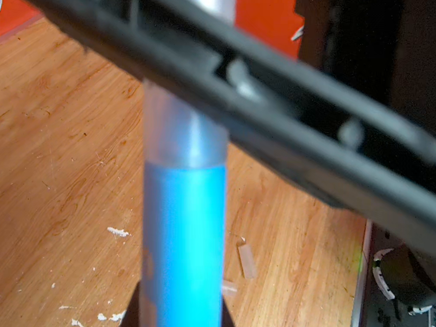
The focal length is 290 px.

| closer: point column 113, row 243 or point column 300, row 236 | point column 113, row 243 |
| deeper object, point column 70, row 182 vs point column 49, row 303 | point column 70, row 182 |
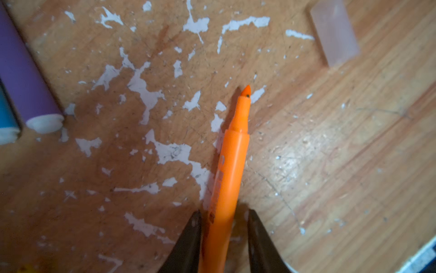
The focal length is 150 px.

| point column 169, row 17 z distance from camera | 100 mm |
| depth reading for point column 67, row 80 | 101 mm |
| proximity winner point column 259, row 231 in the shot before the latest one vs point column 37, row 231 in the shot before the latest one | point column 37, row 231 in the shot before the latest one |
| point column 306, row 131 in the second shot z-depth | 99 mm |
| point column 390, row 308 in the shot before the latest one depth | 416 mm |
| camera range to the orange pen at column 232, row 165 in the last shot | 83 mm |
